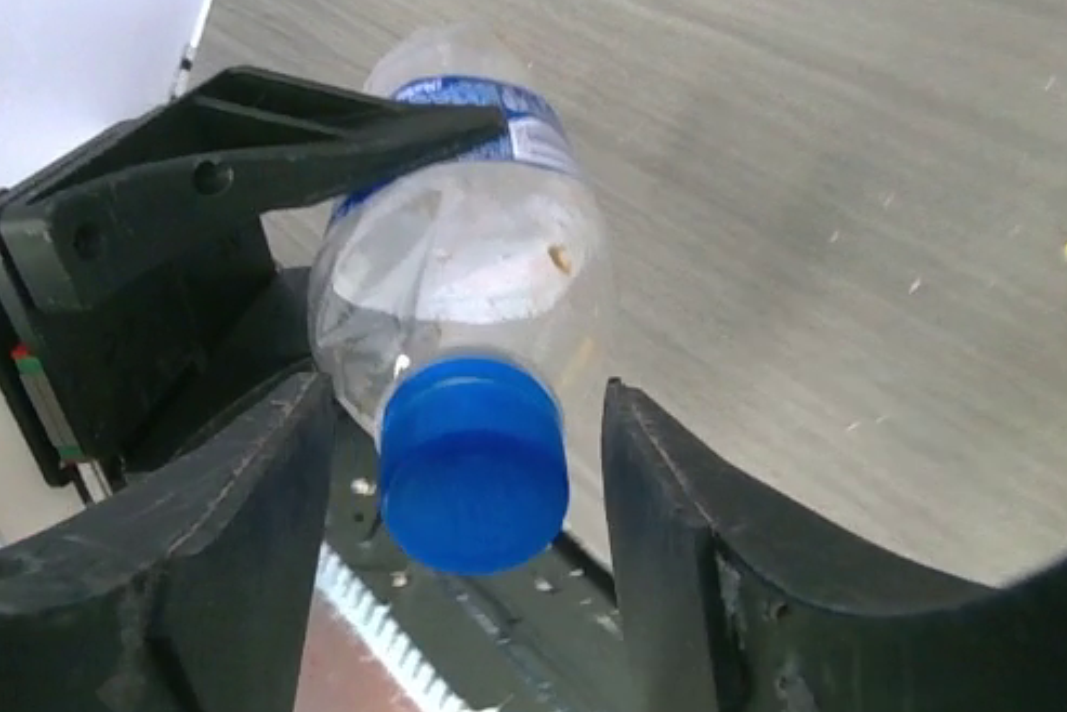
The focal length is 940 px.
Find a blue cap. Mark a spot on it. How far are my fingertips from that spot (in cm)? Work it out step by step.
Where the fingertips would meet: at (461, 403), depth ≈ 14.9 cm
Blue cap: at (472, 440), depth ≈ 13.7 cm
Forward = object depth − fingertip depth = 13.7 − 14.9 = -1.2 cm
Right of the fingertips ≈ 0.2 cm
Down from the fingertips ≈ 0.4 cm
Distance = √(forward² + right² + down²) = √((-1.2)² + 0.2² + 0.4²) = 1.3 cm
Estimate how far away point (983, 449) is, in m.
0.32
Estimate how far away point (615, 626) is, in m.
0.41
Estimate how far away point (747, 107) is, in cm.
37.8
